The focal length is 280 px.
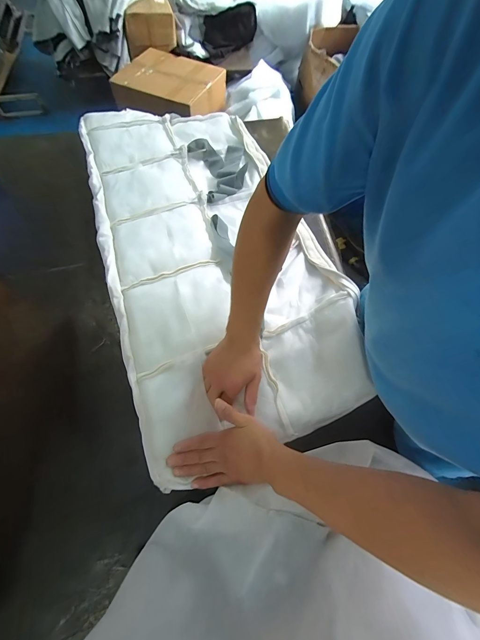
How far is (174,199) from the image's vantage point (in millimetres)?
643

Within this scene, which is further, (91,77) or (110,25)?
(91,77)

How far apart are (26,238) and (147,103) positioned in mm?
1381

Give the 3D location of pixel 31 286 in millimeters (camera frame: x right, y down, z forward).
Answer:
(-464, -76, 587)

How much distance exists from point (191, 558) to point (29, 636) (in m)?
0.23

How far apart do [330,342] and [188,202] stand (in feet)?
1.49

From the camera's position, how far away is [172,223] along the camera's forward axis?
1.990ft

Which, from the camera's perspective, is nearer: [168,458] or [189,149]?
[168,458]

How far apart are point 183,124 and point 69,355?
2.369ft

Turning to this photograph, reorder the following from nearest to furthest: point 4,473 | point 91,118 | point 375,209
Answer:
1. point 375,209
2. point 4,473
3. point 91,118

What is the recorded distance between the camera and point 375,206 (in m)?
0.28

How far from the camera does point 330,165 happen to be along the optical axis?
26.5cm

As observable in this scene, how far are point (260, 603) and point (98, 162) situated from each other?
3.130 ft

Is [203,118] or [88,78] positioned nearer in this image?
[203,118]

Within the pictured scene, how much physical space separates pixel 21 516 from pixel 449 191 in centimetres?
66.5

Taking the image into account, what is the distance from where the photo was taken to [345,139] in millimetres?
244

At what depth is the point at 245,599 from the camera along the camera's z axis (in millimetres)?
373

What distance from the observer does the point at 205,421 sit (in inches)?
18.15

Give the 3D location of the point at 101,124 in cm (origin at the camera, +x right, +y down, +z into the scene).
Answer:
(-39.8, -55.8, 74.8)

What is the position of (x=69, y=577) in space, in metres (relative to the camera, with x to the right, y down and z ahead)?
(-0.244, 0.364, 0.400)

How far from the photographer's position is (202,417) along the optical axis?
46.3 cm

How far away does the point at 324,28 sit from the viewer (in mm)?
1774

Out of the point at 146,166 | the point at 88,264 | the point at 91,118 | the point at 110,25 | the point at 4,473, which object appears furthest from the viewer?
the point at 110,25
